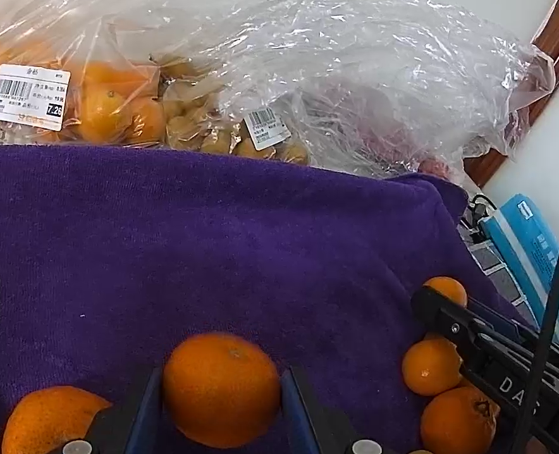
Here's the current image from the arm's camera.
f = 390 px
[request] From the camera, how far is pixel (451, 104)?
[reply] 266 mm
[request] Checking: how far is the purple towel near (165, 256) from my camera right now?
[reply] 180 mm
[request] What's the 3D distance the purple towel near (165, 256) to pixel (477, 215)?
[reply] 362 mm
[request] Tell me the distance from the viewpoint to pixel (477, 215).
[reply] 405 mm
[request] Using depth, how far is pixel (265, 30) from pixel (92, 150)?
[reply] 152 mm
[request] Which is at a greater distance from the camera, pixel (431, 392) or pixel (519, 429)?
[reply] pixel (431, 392)
